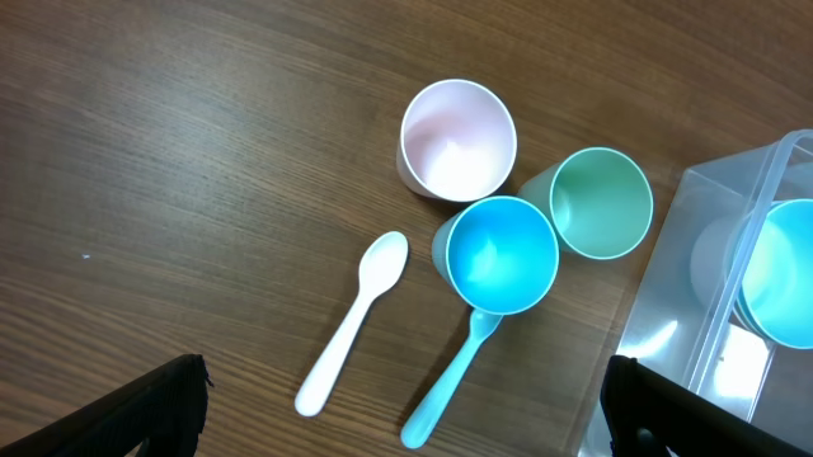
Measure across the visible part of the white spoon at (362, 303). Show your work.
Actual span ≈ 15.8 cm
Edge pixels: (307, 415), (398, 232)
Span in the image = √((398 − 307)² + (415 − 232)²) = 204 px
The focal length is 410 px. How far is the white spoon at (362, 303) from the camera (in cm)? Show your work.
Depth = focal length × actual span / span in the image = 410 × 15.8 / 204 = 31.8 cm
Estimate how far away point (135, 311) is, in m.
0.303
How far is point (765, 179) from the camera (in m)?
0.282
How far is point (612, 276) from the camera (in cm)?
36.9
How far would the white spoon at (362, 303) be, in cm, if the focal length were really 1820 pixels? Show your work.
Depth = focal length × actual span / span in the image = 1820 × 15.8 / 204 = 141.0 cm
